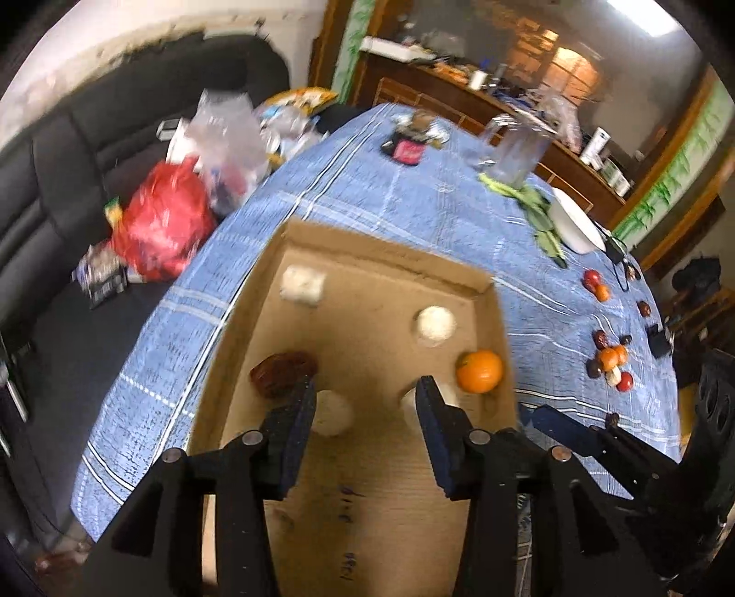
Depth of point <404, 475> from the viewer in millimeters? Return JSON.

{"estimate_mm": 171}

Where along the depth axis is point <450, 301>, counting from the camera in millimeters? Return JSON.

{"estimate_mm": 270}

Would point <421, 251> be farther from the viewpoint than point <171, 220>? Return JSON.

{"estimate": false}

